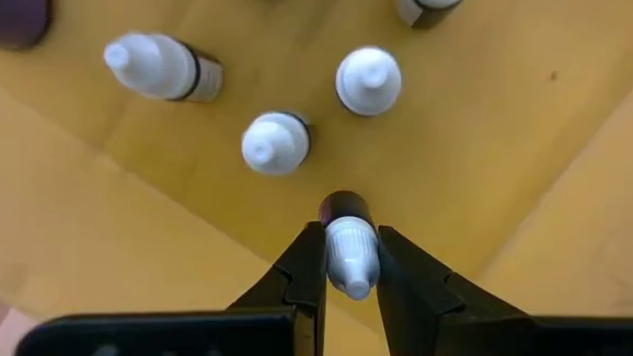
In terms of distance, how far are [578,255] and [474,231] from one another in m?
0.041

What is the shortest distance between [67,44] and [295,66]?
0.086 m

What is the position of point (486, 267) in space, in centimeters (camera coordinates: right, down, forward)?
(6.6, 3.5, 13.5)

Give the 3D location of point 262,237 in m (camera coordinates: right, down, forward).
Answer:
(-0.021, 0.023, 0.141)

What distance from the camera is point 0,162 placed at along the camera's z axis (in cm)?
14.5

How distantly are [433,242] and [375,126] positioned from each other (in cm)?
5.0

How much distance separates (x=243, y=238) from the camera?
142 mm

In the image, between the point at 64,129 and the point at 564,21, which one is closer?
the point at 564,21

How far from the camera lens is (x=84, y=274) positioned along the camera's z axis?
151 mm

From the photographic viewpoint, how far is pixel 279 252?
14.1cm

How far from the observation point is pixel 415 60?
0.410 ft

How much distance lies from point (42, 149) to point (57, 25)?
4.8 centimetres

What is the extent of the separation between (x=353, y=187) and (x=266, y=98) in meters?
0.046

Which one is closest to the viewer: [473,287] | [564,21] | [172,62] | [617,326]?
[617,326]

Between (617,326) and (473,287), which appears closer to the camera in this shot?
(617,326)

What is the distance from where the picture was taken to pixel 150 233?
14.5cm

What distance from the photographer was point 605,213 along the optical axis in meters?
0.128

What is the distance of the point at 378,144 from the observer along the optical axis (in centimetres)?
13.1

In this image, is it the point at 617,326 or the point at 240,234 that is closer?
the point at 617,326

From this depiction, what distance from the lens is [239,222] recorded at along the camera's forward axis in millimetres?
141

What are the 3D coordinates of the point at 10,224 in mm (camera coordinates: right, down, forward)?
(-127, 19, 150)

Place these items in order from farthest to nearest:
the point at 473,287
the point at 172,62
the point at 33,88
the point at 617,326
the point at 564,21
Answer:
the point at 33,88
the point at 564,21
the point at 172,62
the point at 473,287
the point at 617,326

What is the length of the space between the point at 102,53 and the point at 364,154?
105 mm
